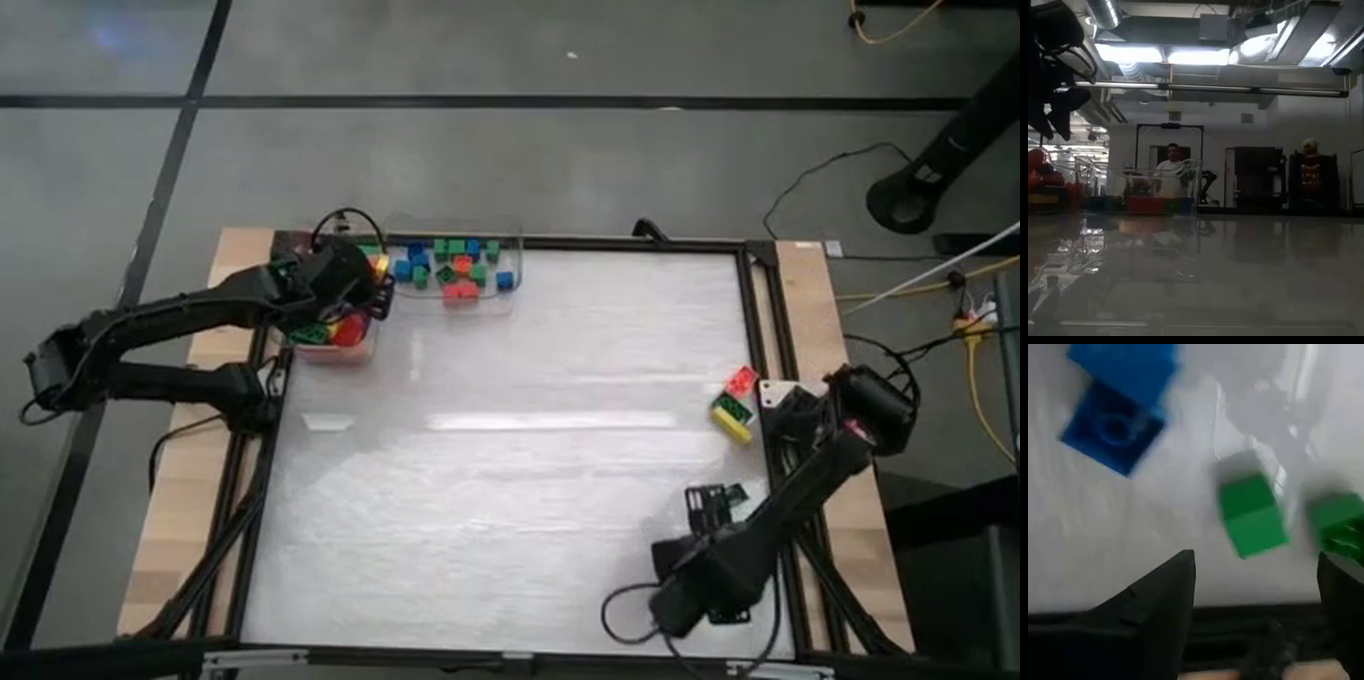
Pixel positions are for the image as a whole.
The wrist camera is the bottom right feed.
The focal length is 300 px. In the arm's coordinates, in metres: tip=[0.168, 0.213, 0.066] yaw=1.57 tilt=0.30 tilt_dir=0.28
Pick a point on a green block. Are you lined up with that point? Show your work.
Green block: at (1252, 526)
Spot straight below the gripper: (1238, 469)
Gap right in the image ≈ 0.004 m
Gap up in the image ≈ -0.016 m
Image right, in the arm's axes = (cos(yaw), sin(yaw)) = (cos(1.57), sin(1.57)) = (0.001, 1.000)
Image up, in the arm's axes = (-sin(yaw), cos(yaw)) = (-1.000, 0.001)
Move = gap right · image right + gap up · image up = 0.004 · (0.001, 1.000) + (-0.016) · (-1.000, 0.001) = (0.016, 0.004) m
New position = tip + move = (0.168, 0.213) + (0.016, 0.004) = (0.184, 0.217) m
Length of the move = √(0.016² + 0.004²) = 0.016 m
Lined up (within 0.02 m)? 0.016 < 0.02, so yes
